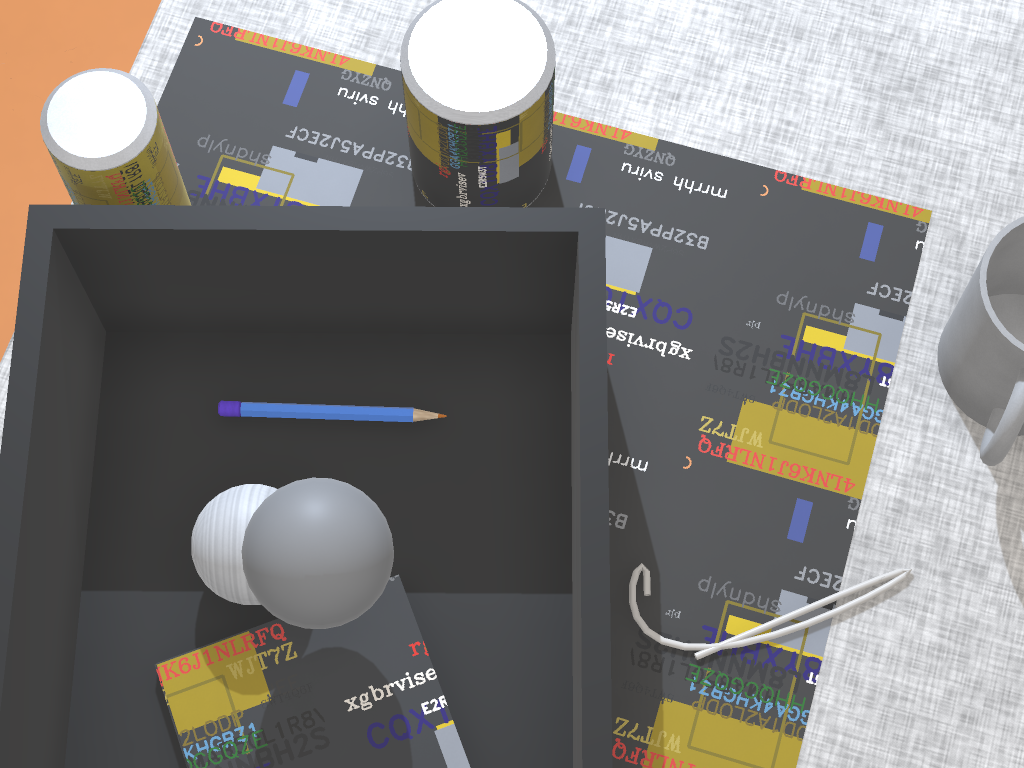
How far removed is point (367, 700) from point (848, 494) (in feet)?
0.84

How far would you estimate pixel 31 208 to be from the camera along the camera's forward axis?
0.84m

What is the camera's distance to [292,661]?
0.87 meters

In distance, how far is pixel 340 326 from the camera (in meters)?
0.94

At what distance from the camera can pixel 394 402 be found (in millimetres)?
929

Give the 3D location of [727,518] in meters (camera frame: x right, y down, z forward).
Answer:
(0.105, 0.066, 0.909)

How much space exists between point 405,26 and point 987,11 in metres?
0.32

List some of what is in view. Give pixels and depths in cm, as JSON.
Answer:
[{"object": "mug", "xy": [986, 346], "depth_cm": 86.7}]

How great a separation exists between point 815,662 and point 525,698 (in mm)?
139

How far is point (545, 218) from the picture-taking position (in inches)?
32.92

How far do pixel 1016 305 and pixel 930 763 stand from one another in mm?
240

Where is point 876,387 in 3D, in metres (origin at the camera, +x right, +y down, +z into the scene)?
(0.183, 0.002, 0.935)

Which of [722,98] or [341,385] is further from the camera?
[722,98]

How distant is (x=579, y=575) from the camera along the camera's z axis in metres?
0.79

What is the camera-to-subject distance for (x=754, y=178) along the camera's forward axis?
0.98 metres

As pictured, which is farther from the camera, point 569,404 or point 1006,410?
point 569,404

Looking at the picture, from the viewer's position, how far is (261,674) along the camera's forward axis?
2.847 ft

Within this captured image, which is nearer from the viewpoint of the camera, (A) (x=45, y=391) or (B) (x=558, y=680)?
(A) (x=45, y=391)
